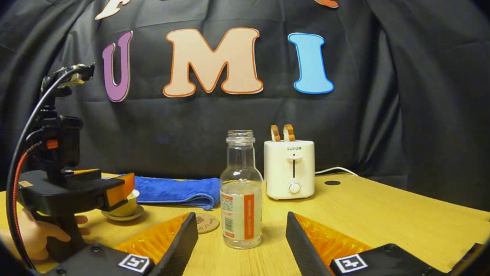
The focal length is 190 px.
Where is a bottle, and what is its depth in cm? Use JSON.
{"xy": [241, 194], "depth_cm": 25.4}
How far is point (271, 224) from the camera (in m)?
0.355
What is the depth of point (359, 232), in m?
0.266
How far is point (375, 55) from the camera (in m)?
0.679
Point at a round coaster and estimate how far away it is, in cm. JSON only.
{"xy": [207, 223], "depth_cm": 36.5}
